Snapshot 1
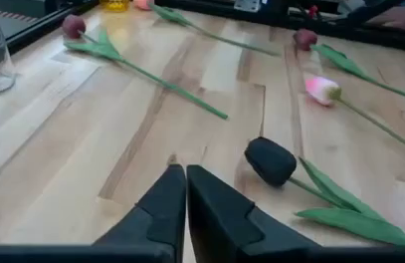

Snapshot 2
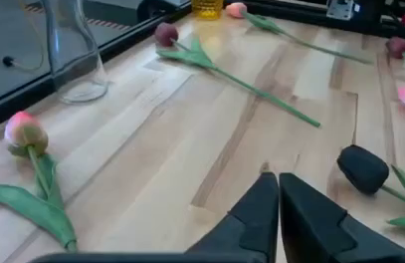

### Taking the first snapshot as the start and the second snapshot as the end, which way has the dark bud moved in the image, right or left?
Right

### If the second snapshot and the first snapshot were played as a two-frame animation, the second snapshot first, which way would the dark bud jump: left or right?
Left

